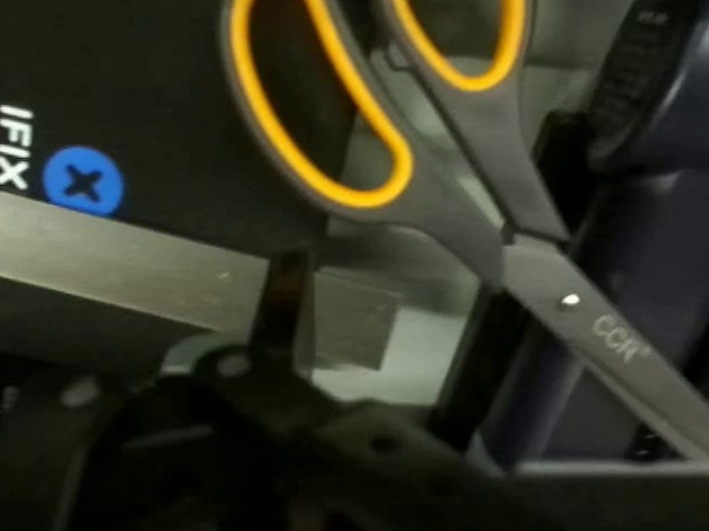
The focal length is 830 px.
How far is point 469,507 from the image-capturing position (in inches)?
3.14

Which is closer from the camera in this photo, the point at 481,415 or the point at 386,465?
the point at 386,465

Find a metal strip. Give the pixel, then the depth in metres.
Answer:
[117, 265], 0.220 metres

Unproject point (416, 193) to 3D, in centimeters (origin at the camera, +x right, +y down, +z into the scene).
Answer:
(1.4, -1.6, 18.6)

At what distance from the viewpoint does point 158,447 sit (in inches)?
4.38

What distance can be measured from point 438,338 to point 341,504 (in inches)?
6.94

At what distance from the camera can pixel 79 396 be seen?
10.5cm

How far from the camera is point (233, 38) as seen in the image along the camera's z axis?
0.18m

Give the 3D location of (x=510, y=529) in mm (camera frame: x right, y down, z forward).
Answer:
(14, 24, 75)

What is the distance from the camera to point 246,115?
7.21 inches

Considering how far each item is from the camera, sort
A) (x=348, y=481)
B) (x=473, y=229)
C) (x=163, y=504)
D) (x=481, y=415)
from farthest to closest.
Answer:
(x=481, y=415), (x=473, y=229), (x=163, y=504), (x=348, y=481)

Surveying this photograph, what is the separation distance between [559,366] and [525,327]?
1.7cm

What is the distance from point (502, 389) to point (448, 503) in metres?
0.16

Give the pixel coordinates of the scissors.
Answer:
(558, 288)

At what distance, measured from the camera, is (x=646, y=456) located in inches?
9.17

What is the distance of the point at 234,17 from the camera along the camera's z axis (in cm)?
18.0

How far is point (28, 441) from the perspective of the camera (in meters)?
0.10

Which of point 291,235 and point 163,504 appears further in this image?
point 291,235
